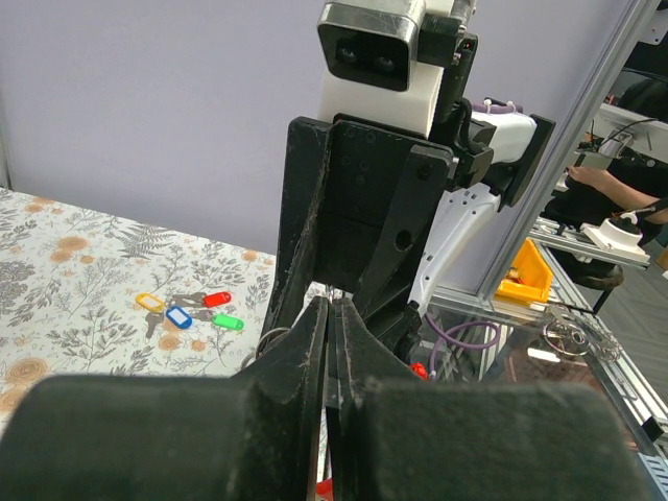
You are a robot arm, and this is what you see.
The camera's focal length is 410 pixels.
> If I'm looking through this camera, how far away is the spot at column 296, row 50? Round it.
Looks like 0.67 m.
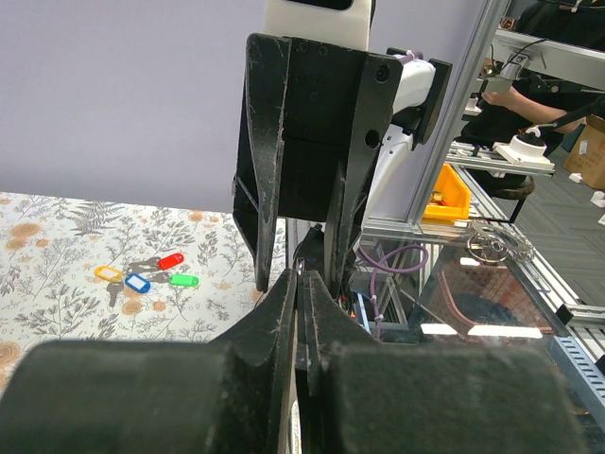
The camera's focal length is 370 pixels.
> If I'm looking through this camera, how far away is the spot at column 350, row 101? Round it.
Looks like 0.19 m.
